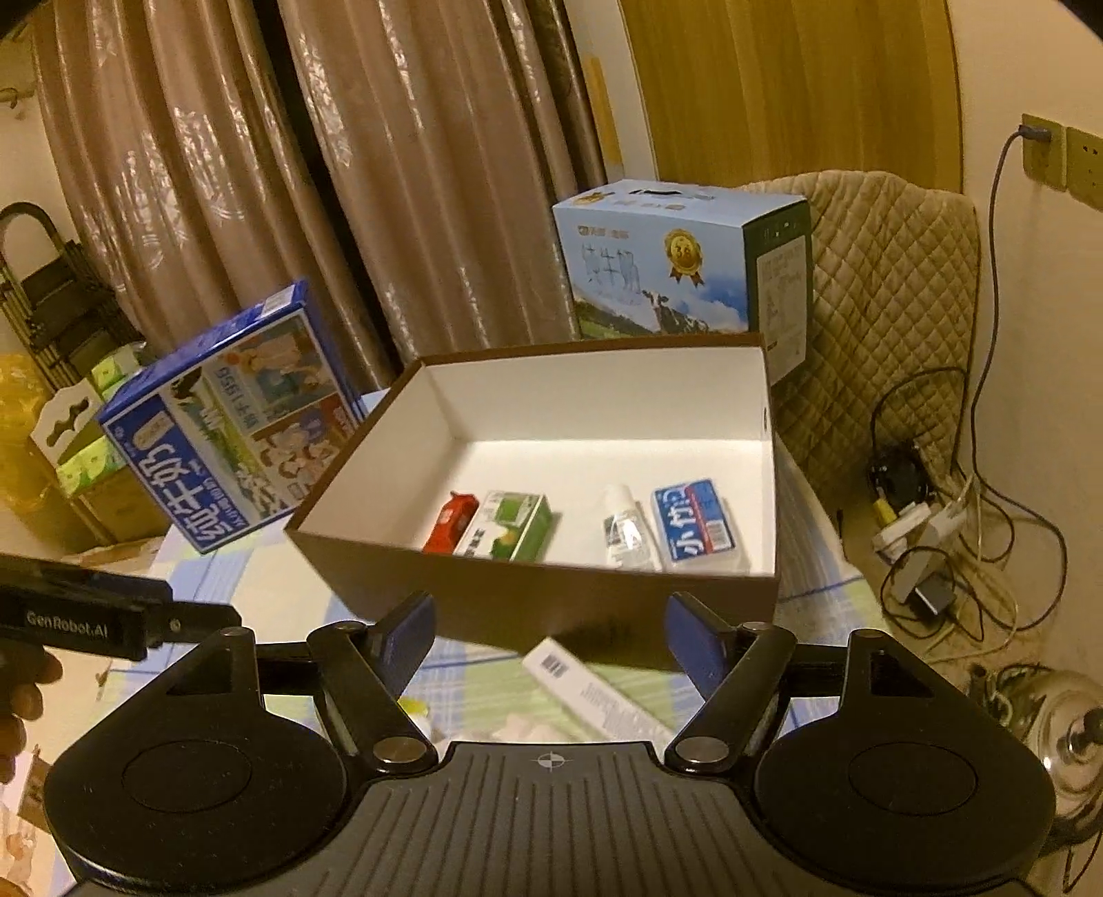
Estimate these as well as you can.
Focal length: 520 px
<question>The blue pack at <696, 514> width? I need it in inches. Digits only.</question>
<answer>2.0</answer>
<question>What's the z-distance of the light-blue milk case at <682, 262> from the camera? I need it in inches. Digits only.</question>
<answer>18.0</answer>
<question>Between the flat white box at <593, 693> and the red packet at <451, 521>, which is further from where the shot was taken?</question>
<answer>red packet</answer>
<question>What distance separates the quilted chair at <889, 276> from the blue milk carton case at <234, 421>? I need it in inches. Digits only.</question>
<answer>33.3</answer>
<question>Which is farther away in this picture, the quilted chair at <889, 276> or the green carton at <510, 528>?</question>
<answer>quilted chair</answer>
